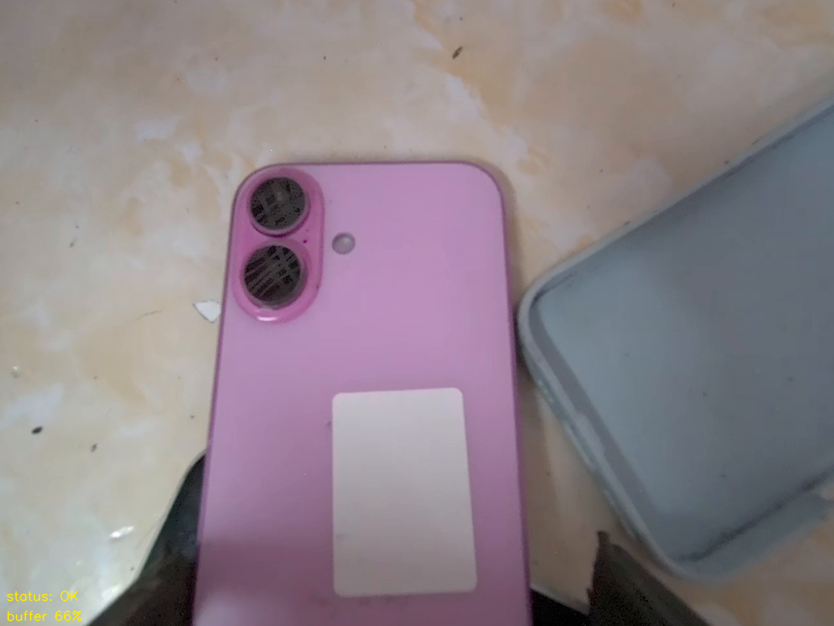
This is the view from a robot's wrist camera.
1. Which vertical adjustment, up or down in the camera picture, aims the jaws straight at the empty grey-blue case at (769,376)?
up
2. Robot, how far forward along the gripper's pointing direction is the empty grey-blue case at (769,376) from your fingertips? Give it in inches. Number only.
1.2
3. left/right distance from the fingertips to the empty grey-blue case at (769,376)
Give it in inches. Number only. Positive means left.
-3.7
